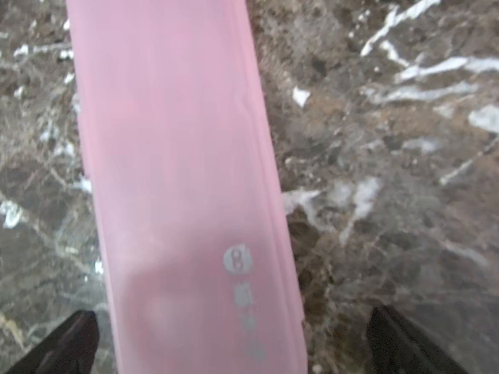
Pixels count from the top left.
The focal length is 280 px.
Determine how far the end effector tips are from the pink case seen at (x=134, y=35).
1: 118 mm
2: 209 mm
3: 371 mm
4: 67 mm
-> 1: 118 mm
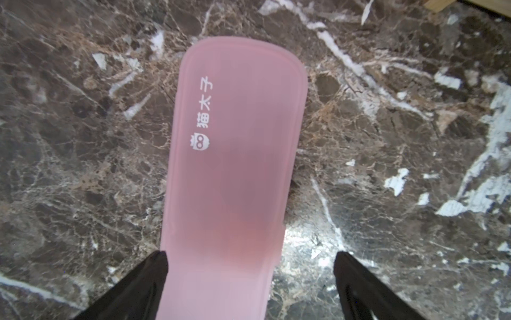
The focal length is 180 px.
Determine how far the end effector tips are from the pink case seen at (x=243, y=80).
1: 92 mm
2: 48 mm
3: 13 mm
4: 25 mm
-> 1: 92 mm
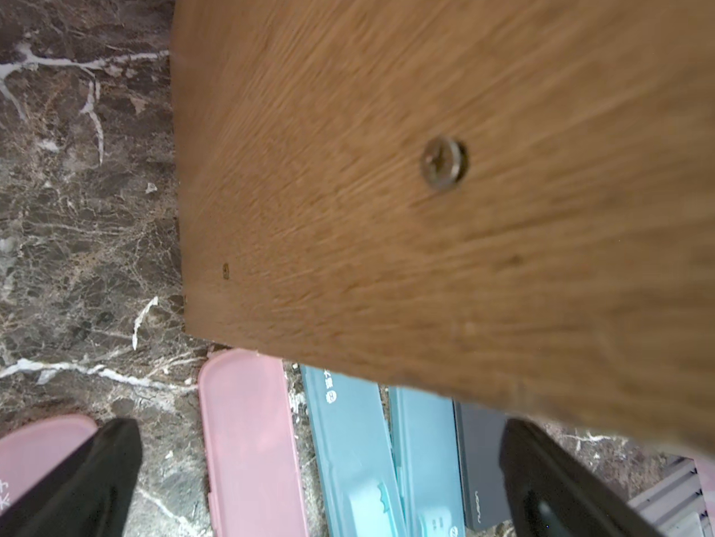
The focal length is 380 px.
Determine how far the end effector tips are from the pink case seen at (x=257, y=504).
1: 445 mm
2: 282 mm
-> 2: 282 mm
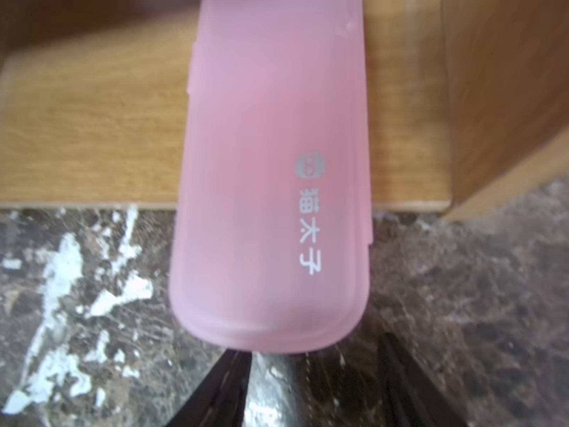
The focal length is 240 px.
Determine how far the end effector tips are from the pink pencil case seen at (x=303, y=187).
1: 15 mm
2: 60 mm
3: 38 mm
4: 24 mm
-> 2: 60 mm
